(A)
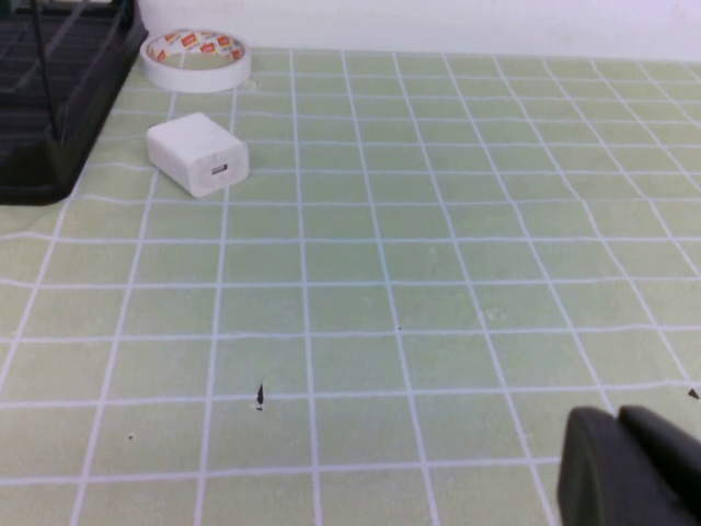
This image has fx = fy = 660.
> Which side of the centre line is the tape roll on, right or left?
left
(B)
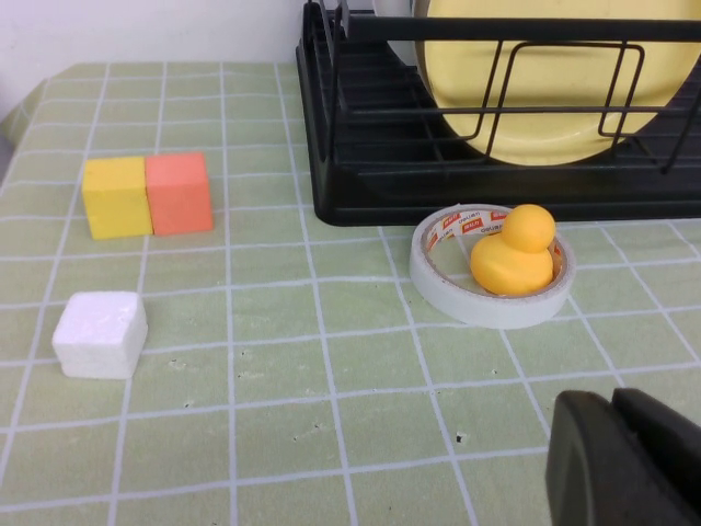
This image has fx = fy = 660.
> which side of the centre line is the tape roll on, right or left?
right
